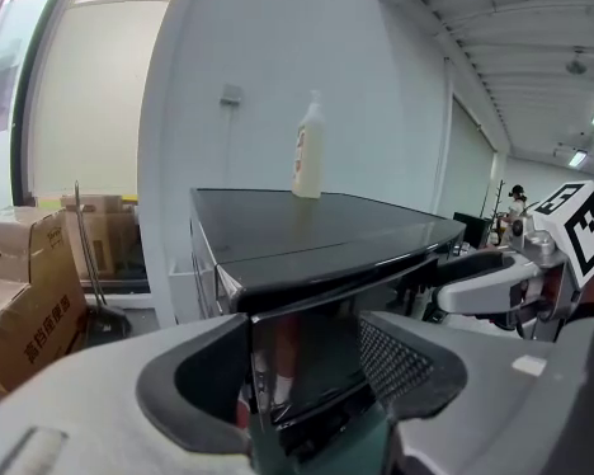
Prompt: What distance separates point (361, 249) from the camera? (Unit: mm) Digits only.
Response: 140

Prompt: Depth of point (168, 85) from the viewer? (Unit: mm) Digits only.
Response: 561

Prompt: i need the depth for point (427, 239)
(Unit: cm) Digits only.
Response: 17.1

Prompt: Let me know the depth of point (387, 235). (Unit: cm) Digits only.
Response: 17.2

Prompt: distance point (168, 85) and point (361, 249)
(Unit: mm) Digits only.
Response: 941

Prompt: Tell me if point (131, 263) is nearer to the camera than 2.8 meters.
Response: Yes.

